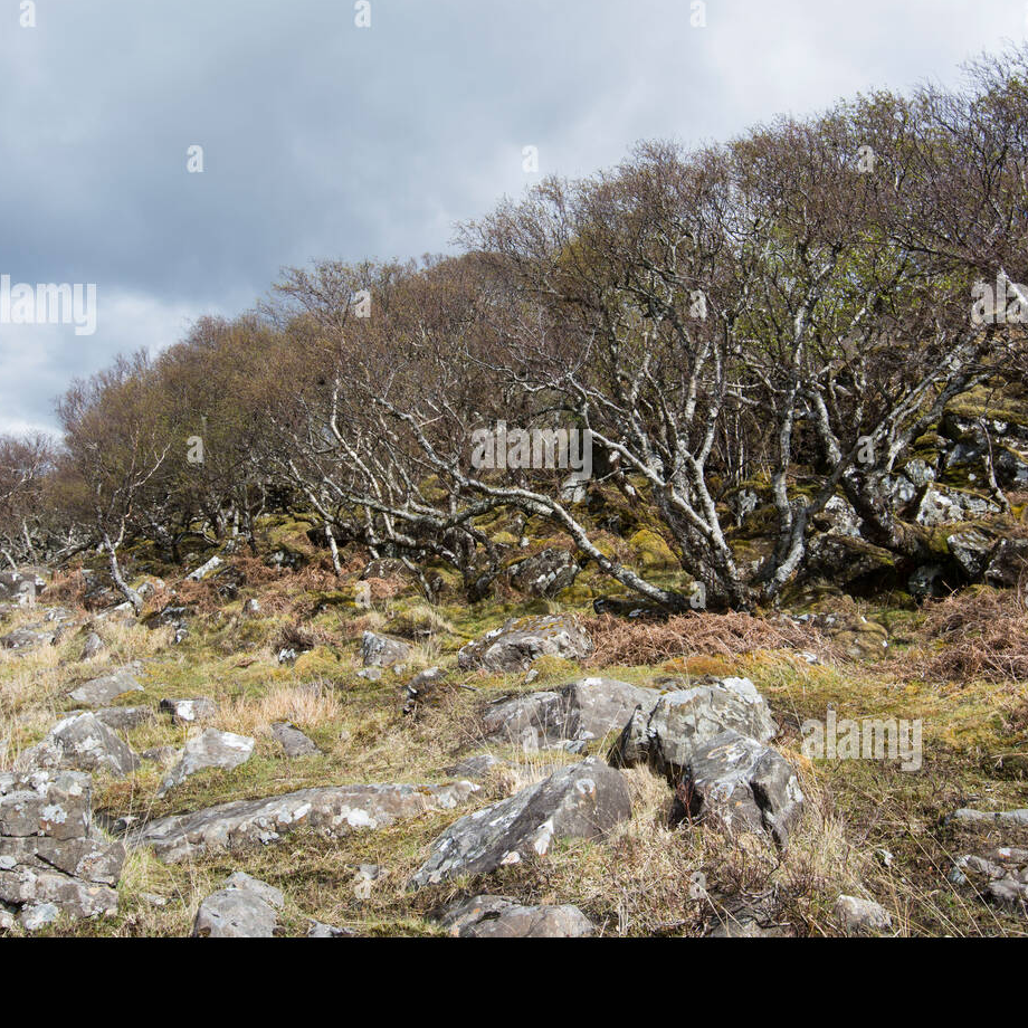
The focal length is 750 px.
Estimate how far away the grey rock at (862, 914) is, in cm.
413.7
